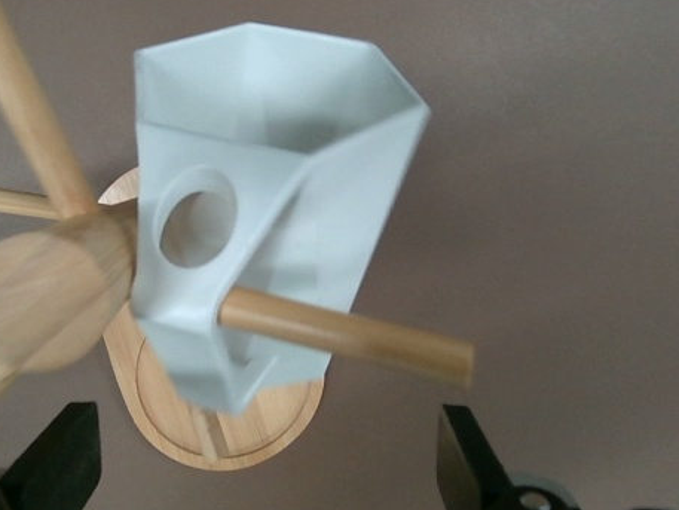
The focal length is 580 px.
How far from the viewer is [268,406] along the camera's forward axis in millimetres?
404

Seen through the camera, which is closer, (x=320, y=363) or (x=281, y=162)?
(x=281, y=162)

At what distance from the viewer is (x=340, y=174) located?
0.142 metres

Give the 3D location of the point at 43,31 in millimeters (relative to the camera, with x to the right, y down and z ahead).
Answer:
(-189, -142, 347)

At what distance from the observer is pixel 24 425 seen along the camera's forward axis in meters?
0.381

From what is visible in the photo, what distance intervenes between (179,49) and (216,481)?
0.337m

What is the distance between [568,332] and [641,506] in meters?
0.163

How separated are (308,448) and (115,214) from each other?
328 millimetres

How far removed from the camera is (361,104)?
0.169m

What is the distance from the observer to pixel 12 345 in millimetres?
97

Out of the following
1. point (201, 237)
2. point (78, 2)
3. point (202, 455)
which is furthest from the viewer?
point (202, 455)

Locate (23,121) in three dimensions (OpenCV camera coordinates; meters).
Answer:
(-0.071, -0.030, 0.123)

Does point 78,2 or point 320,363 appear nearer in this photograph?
point 320,363

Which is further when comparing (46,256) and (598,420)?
(598,420)

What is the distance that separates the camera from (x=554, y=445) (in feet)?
1.526

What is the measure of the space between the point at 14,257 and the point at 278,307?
5.2 cm

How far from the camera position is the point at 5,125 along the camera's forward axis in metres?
0.351

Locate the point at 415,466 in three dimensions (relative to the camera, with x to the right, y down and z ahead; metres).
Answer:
(0.056, 0.157, 0.444)

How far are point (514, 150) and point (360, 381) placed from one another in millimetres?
202

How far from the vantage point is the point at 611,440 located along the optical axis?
475 mm

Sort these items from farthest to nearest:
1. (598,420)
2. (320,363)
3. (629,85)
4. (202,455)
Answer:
(598,420) → (629,85) → (202,455) → (320,363)

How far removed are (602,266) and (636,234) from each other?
0.122 feet

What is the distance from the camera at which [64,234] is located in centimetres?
10.0
